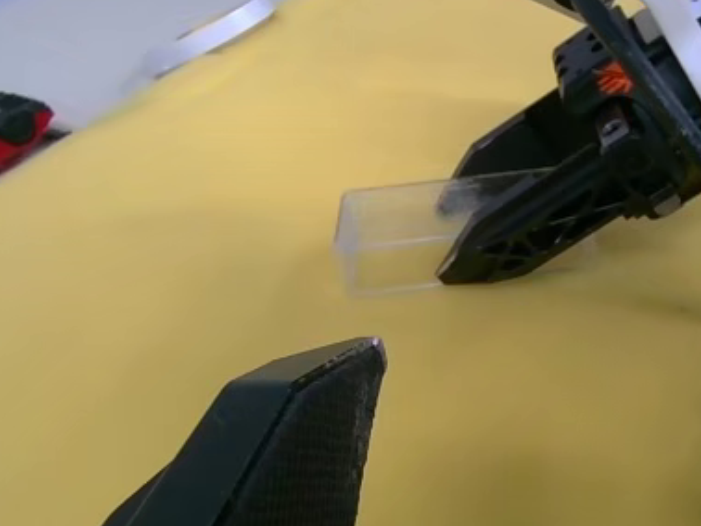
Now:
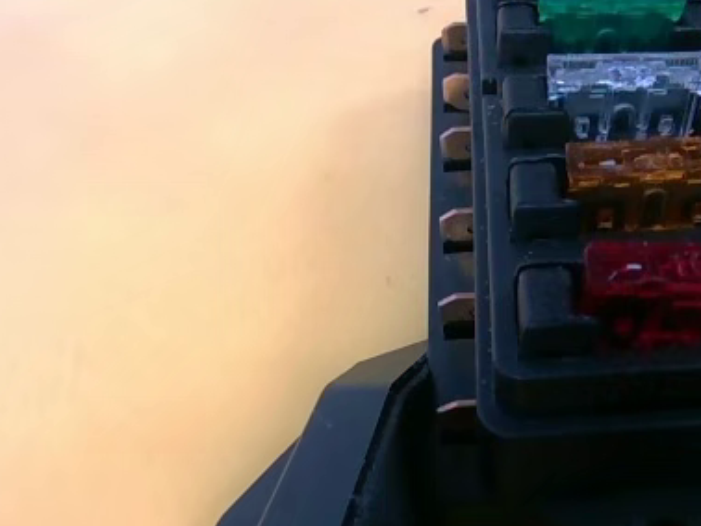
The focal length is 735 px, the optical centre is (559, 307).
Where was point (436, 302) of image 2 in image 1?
out of view
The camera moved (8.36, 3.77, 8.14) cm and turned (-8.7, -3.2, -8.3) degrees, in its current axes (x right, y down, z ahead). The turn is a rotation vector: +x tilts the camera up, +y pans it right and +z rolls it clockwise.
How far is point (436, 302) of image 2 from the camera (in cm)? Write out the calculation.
Match in image 1: out of view, so can't triangulate
Estimated depth ≈ 9.0 cm
